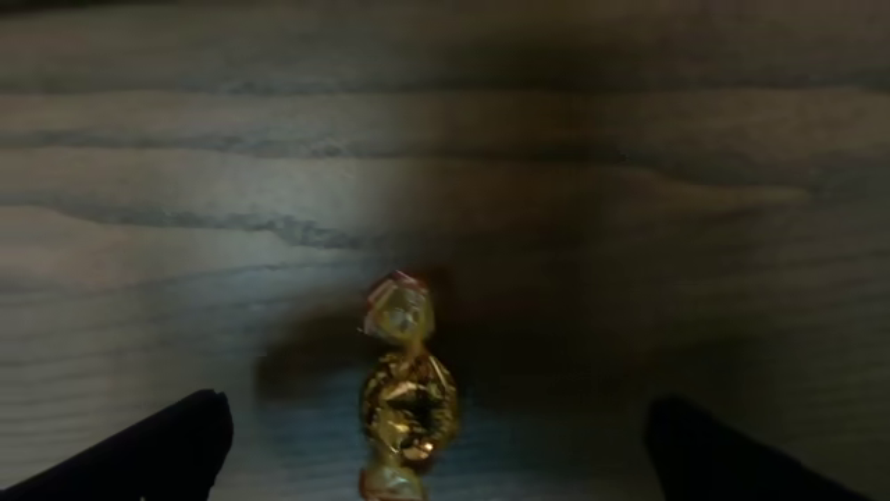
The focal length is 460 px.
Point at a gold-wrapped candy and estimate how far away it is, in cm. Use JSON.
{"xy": [409, 394], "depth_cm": 9.9}
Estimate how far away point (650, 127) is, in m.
0.099
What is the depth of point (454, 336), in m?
0.106
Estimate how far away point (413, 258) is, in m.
0.104
